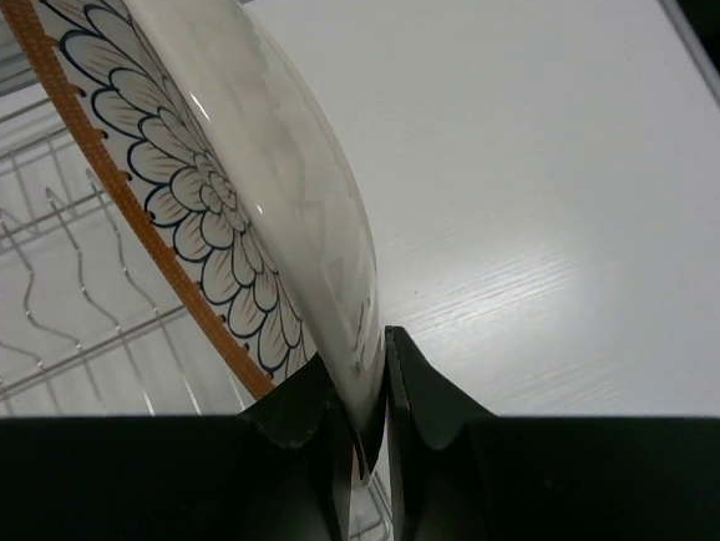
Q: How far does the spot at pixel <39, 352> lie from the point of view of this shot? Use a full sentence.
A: The spot at pixel <39, 352> sits 38.2 cm from the camera.
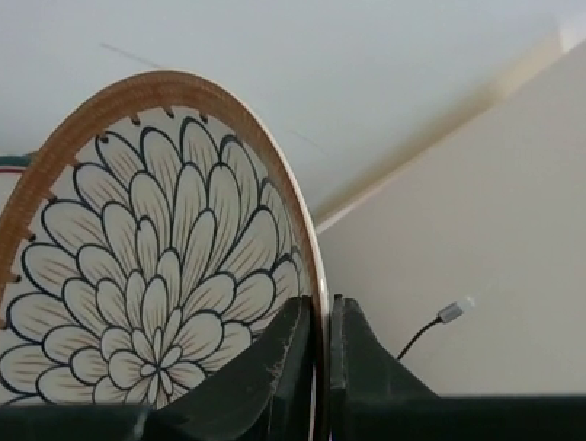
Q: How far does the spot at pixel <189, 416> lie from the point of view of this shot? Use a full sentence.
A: The spot at pixel <189, 416> sits 7.5 cm from the camera.
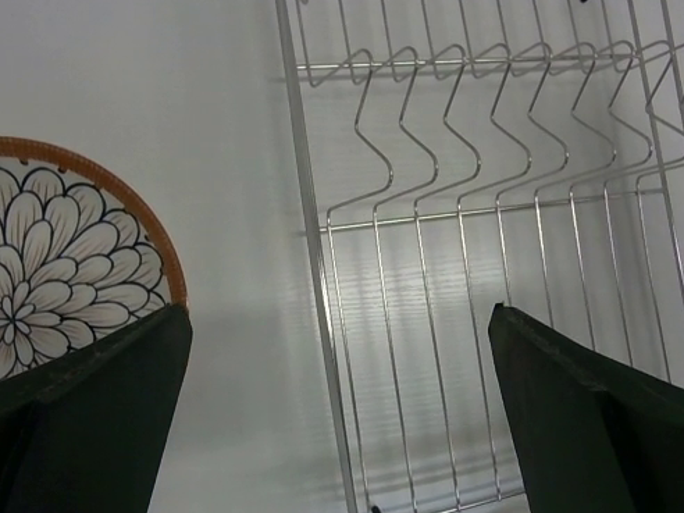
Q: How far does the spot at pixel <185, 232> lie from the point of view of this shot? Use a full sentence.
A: The spot at pixel <185, 232> sits 35.5 cm from the camera.
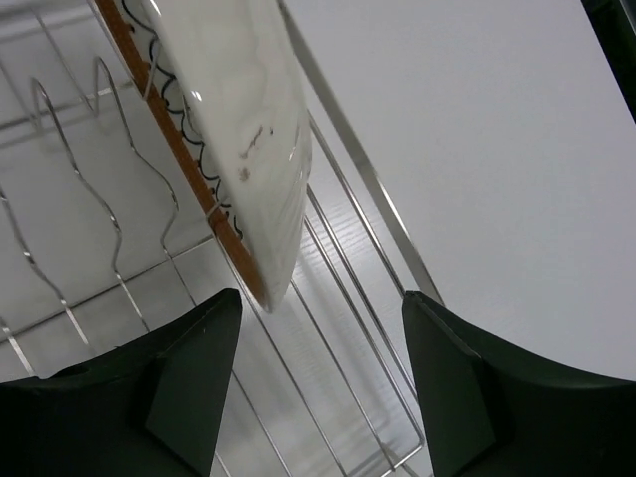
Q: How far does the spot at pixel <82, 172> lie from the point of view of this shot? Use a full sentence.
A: The spot at pixel <82, 172> sits 25.6 cm from the camera.
